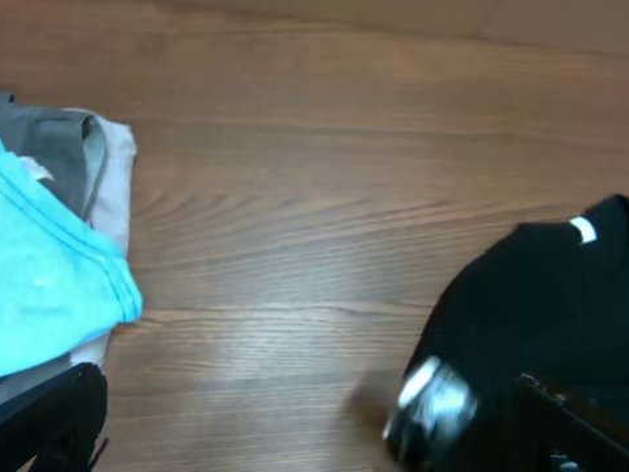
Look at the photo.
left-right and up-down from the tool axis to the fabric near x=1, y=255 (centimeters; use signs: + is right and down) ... (-19.8, 5.7)
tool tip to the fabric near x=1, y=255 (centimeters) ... 26.5
